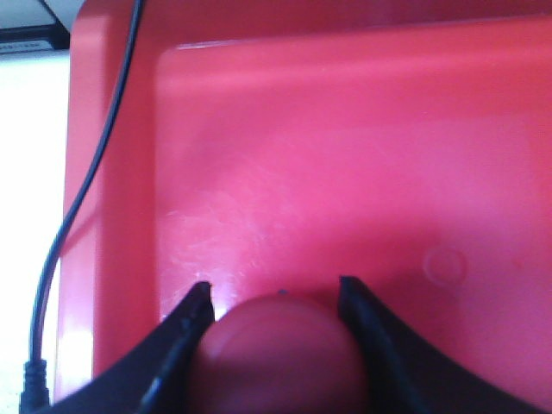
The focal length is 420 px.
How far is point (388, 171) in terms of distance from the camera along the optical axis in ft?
0.580

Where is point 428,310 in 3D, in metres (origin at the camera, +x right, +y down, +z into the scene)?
(0.059, 0.043, 0.163)

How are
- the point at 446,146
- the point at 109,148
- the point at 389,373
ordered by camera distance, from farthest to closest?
the point at 446,146
the point at 109,148
the point at 389,373

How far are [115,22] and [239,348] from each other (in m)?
0.137

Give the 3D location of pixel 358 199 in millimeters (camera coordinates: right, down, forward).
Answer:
(35, 1, 174)

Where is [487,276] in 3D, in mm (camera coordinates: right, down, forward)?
(83, 31, 165)

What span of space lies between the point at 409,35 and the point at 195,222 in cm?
12.4

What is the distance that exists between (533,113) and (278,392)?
0.540 feet

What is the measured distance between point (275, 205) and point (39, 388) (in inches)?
4.14

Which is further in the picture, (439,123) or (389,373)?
(439,123)

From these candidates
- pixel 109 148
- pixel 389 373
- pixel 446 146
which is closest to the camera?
pixel 389 373

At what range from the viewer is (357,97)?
7.27 inches

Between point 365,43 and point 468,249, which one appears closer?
point 468,249

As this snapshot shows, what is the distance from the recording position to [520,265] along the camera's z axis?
16.6 cm

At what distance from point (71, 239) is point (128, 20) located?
88 millimetres

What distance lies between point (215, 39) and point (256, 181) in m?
0.067

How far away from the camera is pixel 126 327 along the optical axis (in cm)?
14.8

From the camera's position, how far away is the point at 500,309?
162mm

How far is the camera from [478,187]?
0.174 m

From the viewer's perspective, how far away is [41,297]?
14.3 centimetres

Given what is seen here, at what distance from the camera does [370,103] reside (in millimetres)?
184

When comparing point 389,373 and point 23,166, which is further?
point 23,166

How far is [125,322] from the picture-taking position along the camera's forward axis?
0.148m
